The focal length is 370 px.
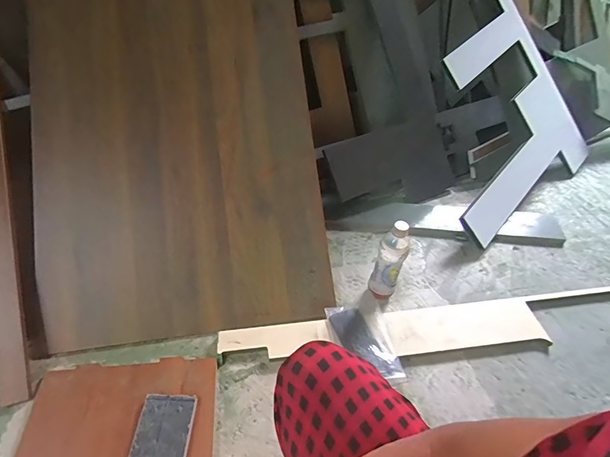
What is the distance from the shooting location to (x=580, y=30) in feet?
4.801

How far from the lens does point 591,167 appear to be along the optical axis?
1339 mm

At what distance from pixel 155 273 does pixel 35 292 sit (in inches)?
10.00

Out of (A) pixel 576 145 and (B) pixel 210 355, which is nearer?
(B) pixel 210 355

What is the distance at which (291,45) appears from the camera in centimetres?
95.3

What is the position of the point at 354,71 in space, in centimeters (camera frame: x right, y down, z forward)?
(15.4, -49.3, 118.4)

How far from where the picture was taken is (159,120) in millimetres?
884

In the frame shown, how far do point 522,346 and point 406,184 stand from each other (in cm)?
54.8

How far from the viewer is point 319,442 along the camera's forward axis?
403mm

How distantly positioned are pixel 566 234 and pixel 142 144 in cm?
118.1

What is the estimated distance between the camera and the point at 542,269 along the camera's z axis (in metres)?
1.016

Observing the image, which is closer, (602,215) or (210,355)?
(210,355)

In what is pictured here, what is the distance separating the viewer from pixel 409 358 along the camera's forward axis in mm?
806

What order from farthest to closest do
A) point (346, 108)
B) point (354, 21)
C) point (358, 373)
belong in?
point (346, 108) > point (354, 21) > point (358, 373)

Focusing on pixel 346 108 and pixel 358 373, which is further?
pixel 346 108

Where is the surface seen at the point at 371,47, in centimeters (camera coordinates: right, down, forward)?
(20.0, -55.6, 116.1)

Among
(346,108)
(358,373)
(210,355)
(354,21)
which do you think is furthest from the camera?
(346,108)

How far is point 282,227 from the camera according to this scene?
87.9 cm

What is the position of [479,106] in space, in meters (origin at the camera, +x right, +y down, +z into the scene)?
(0.574, -0.404, 1.277)

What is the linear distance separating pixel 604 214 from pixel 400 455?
117.6 cm

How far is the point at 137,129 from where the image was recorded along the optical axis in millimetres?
864

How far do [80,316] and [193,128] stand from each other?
49.9 cm

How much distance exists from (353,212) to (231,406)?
2.064ft
